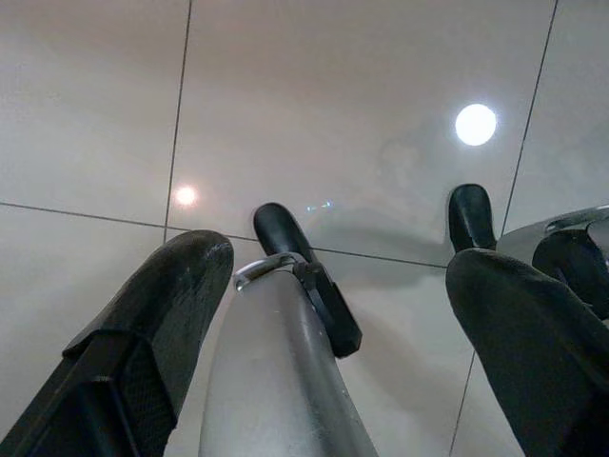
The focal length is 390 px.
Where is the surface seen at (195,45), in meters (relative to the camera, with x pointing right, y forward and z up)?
(-0.173, 0.578, 0.272)

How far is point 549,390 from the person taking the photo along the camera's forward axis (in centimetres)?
6.9

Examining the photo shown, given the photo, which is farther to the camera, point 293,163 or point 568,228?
point 293,163

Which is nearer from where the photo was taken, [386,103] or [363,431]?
[363,431]

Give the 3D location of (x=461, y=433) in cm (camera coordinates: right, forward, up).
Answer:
(28.9, 72.7, -39.5)

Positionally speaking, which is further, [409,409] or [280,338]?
[409,409]

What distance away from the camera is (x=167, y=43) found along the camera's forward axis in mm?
575

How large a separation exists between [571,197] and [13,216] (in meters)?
0.926

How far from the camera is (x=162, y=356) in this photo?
2.62 inches

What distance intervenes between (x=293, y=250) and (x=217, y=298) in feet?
1.693

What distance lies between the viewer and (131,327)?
62 millimetres

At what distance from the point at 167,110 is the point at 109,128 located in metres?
0.093

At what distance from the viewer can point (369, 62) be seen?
0.596 m

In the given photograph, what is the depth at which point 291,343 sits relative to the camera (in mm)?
193

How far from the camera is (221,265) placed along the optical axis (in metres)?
0.098

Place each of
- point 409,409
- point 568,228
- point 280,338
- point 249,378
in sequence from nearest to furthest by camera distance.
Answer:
point 249,378 → point 280,338 → point 568,228 → point 409,409

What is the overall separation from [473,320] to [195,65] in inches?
23.48

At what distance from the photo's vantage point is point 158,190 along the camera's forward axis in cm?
60.8

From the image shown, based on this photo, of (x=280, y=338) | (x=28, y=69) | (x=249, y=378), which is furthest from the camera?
(x=28, y=69)

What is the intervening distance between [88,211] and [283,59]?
38.8 cm

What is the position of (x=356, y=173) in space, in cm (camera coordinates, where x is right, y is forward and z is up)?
(7.5, 62.0, 8.4)

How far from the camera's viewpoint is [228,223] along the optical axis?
0.625 meters

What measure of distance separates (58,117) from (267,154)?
0.321m
